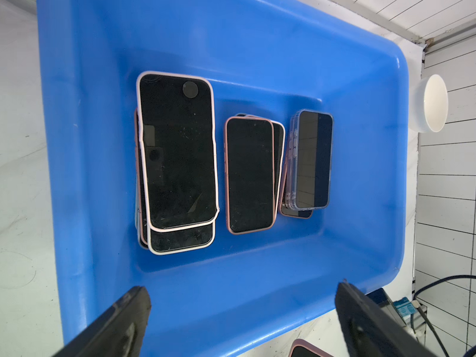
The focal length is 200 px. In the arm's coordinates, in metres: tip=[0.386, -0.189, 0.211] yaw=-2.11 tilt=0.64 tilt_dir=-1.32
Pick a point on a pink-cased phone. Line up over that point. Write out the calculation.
Pink-cased phone: at (251, 118)
Where the gripper would land: (175, 224)
Error right in the picture ≈ 0.103 m
Error up in the picture ≈ 0.120 m
Picture right, in the arm's axes = (cos(yaw), sin(yaw)) = (cos(-2.11), sin(-2.11)) = (-0.513, -0.858)
Picture up, in the arm's axes = (-sin(yaw), cos(yaw)) = (0.858, -0.513)
Move = error right × picture right + error up × picture up = 0.103 × (-0.513, -0.858) + 0.120 × (0.858, -0.513) = (0.050, -0.150) m
Goal = tip + move = (0.386, -0.189) + (0.050, -0.150) = (0.436, -0.339) m
Distance to move = √(0.050² + (-0.150)²) = 0.158 m
Lined up before the move (within 0.02 m)? 0.158 ≥ 0.02, so no
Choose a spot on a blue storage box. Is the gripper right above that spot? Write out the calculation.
Blue storage box: at (280, 58)
Where the gripper would land: (175, 224)
Error right in the picture ≈ 0.120 m
Error up in the picture ≈ 0.180 m
Picture right, in the arm's axes = (cos(yaw), sin(yaw)) = (cos(-2.11), sin(-2.11)) = (-0.513, -0.858)
Picture up, in the arm's axes = (-sin(yaw), cos(yaw)) = (0.858, -0.513)
Move = error right × picture right + error up × picture up = 0.120 × (-0.513, -0.858) + 0.180 × (0.858, -0.513) = (0.093, -0.195) m
Goal = tip + move = (0.386, -0.189) + (0.093, -0.195) = (0.479, -0.384) m
Distance to move = √(0.093² + (-0.195)²) = 0.216 m
Lined up (within 0.02 m)? 0.216 ≥ 0.02, so no
